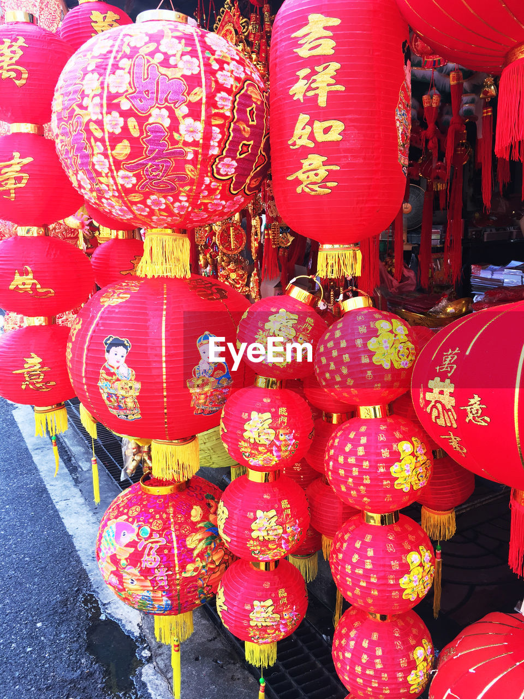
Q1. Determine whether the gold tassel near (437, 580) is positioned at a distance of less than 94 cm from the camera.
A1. No.

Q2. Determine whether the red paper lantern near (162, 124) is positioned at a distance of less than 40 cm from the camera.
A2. No.

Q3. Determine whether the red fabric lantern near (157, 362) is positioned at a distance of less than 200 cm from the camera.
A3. Yes.

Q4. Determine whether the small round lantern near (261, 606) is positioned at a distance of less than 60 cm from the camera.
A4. No.

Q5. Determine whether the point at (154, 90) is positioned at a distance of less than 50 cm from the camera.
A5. No.

